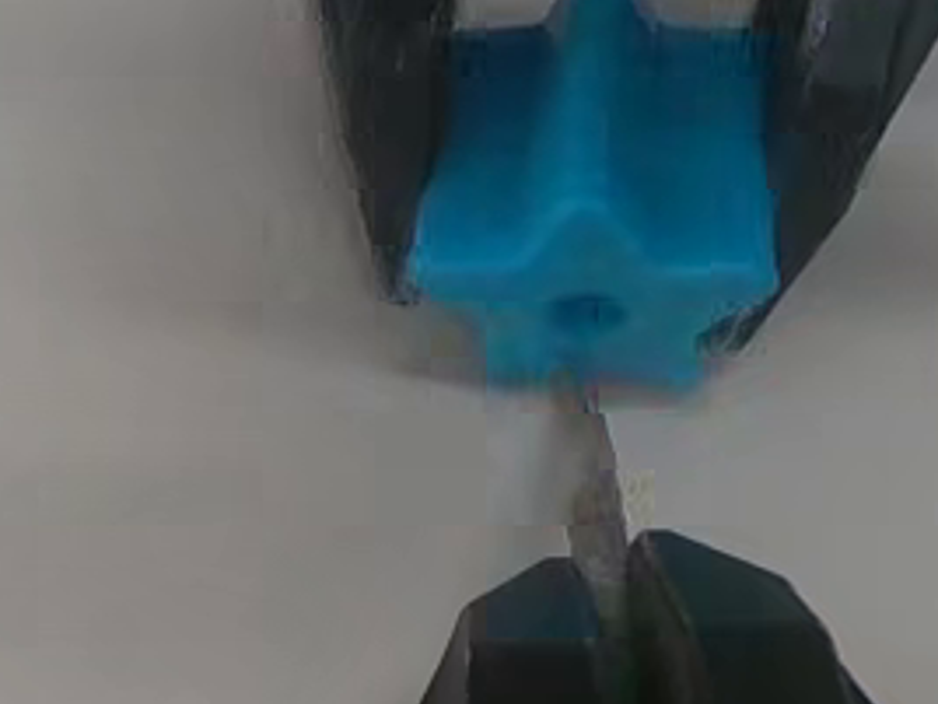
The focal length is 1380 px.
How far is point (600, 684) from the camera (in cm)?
7.5
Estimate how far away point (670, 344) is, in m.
0.130
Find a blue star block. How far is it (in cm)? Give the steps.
Position in the image: (600, 204)
Edges: (440, 161), (765, 175)
Span in the image = √((765 - 440)² + (175 - 161)²) = 325 px
True span ≈ 2.9 cm
Distance from the camera = focal length × true span / span in the image = 1380 × 2.9 / 325 = 12.3 cm
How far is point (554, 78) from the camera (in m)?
0.124
